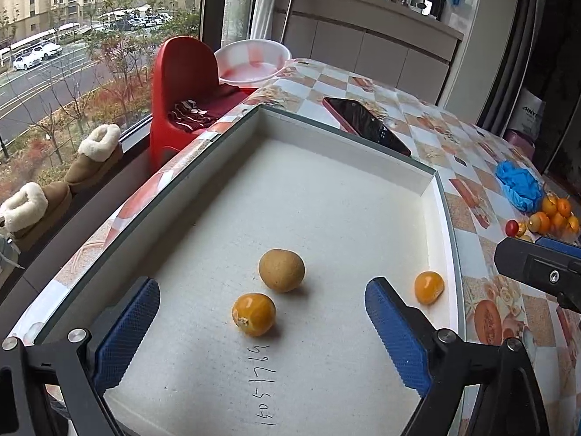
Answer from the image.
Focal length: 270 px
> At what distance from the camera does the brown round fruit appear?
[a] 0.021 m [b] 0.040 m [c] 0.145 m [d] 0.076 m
c
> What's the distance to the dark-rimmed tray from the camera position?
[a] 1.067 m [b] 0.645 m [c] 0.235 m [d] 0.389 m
c
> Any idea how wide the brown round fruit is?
0.027 m
